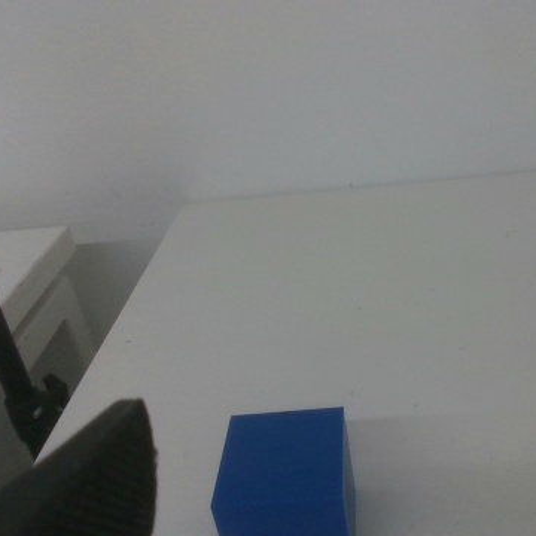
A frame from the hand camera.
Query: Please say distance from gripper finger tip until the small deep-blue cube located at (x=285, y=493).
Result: 0.153 m
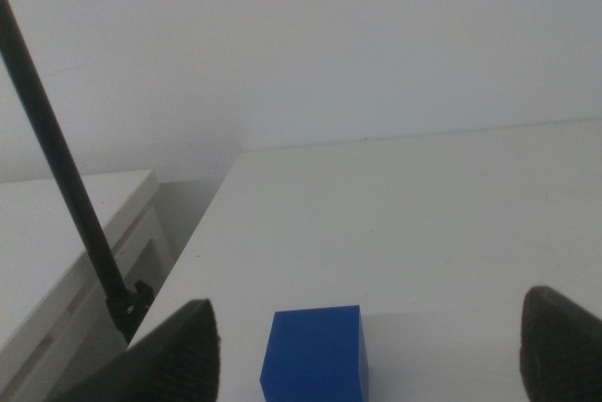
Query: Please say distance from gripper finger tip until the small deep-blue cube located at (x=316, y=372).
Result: 0.151 m
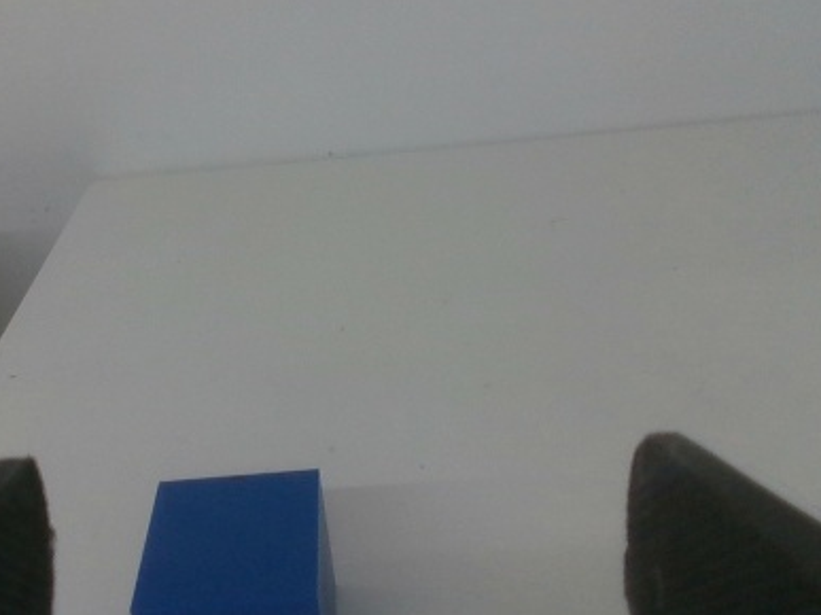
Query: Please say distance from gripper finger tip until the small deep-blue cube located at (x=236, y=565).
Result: 0.159 m
